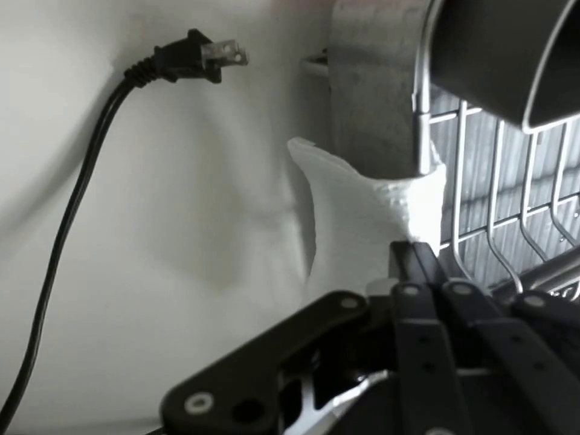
Is the drying rack at [371, 79] less than 27 cm out from the lens? Write 1 for yes and 0 for no.
1
Give me the direct distance from the spot at [464, 219] to the drying rack at [371, 79]. A rough figure will do.
16 cm
Which lies at a shorter distance from the camera: the spot at [193, 131] or the spot at [235, 57]?
The spot at [235, 57]
Depth reading at the spot at [478, 221]? A rough figure will do.
30 cm
Camera distance of the spot at [444, 33]? A rough figure will do.
14 cm
